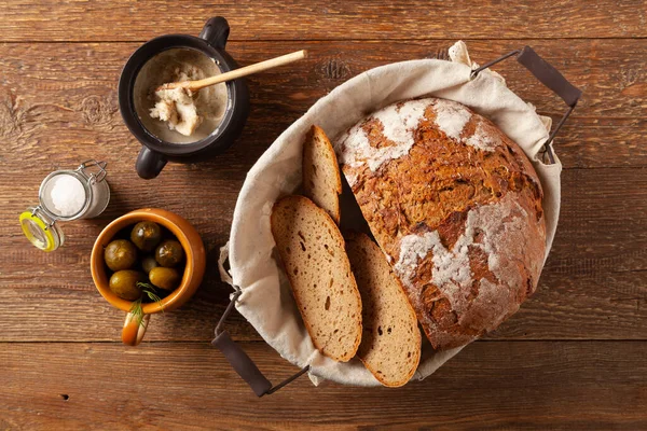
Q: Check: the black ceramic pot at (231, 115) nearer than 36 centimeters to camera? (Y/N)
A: N
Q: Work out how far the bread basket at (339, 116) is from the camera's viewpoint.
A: 74.4 centimeters
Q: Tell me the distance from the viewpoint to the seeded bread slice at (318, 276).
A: 75.3 centimeters
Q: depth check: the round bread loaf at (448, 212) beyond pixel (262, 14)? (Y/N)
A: N
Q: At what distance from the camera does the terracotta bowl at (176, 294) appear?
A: 75.2 centimeters
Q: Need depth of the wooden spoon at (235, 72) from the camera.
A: 72.8 centimeters
